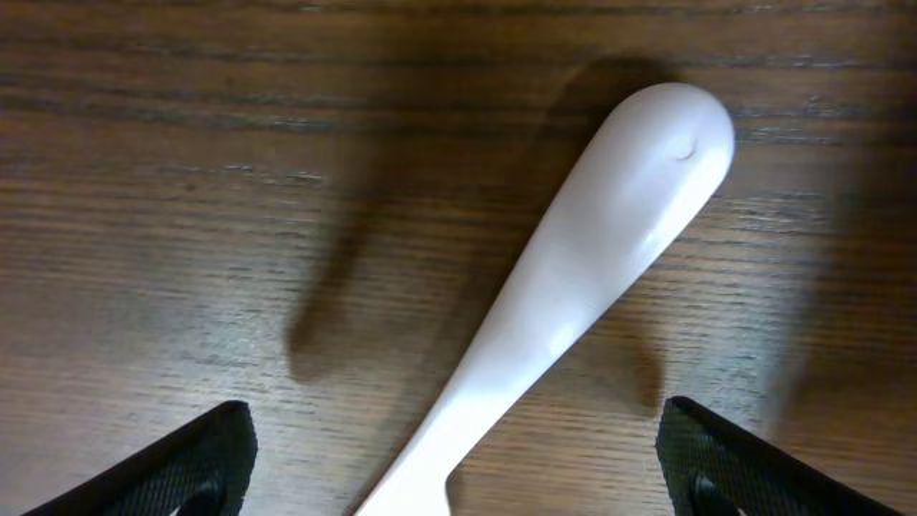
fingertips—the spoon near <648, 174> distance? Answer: 60 mm
